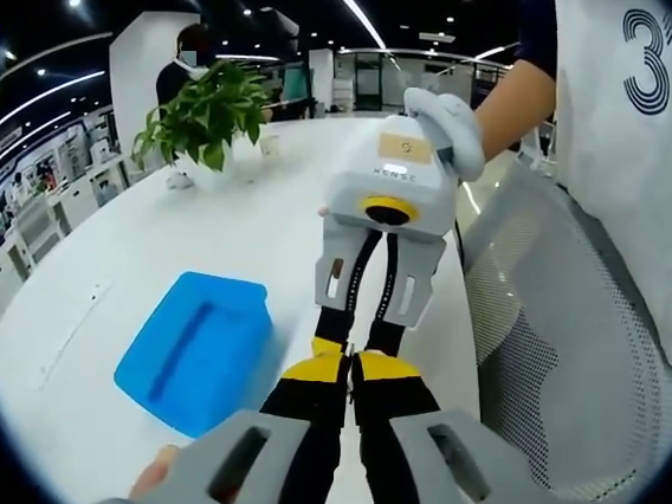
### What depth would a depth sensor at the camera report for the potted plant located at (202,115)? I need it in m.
0.433 meters

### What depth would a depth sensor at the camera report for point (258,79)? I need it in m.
0.570 meters

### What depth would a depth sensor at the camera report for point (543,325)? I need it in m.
0.185 meters

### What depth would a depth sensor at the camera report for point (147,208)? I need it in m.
0.572 meters

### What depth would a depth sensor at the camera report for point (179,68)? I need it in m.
0.907 meters

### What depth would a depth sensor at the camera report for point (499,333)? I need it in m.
0.241 meters

